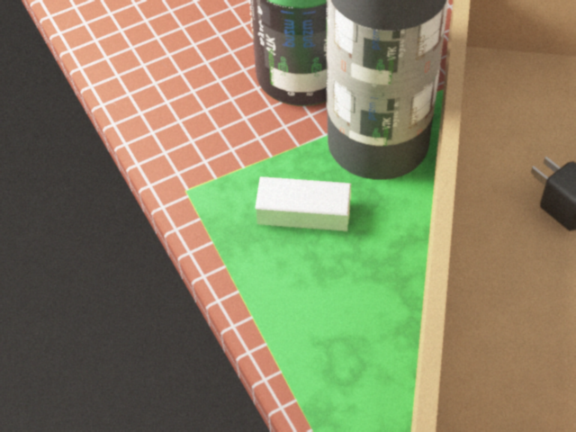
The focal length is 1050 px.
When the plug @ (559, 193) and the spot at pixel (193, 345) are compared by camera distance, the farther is the spot at pixel (193, 345).
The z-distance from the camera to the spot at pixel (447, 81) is 28.0 in.
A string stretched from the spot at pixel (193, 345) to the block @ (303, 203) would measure 31.6 in.
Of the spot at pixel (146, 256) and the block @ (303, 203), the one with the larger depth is the spot at pixel (146, 256).
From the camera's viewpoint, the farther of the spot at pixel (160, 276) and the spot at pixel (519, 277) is the spot at pixel (160, 276).
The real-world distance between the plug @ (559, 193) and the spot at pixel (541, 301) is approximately 2.9 in.
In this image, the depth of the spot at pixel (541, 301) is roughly 27.3 in.
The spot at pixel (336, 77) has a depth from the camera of 27.5 in.
